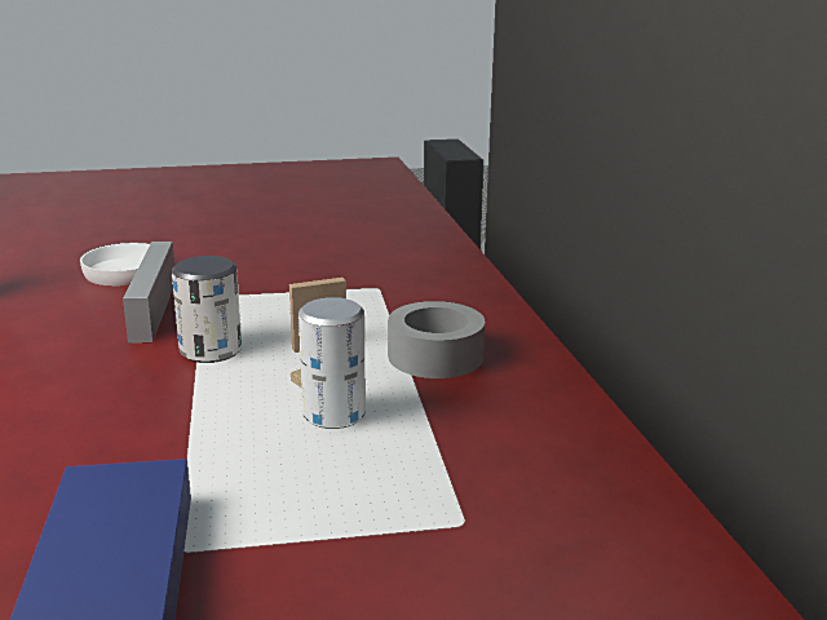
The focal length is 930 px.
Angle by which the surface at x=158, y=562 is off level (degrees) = 0
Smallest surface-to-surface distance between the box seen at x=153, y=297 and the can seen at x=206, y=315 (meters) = 0.042
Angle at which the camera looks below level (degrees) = 23
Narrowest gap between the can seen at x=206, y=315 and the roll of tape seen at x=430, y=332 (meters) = 0.176
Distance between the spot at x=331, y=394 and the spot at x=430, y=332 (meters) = 0.240
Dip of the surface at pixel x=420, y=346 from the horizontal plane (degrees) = 90
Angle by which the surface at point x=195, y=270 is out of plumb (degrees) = 88
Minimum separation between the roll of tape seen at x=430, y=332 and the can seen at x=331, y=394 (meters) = 0.091
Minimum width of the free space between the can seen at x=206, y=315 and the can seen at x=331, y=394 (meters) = 0.151
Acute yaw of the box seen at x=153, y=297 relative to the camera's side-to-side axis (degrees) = 85
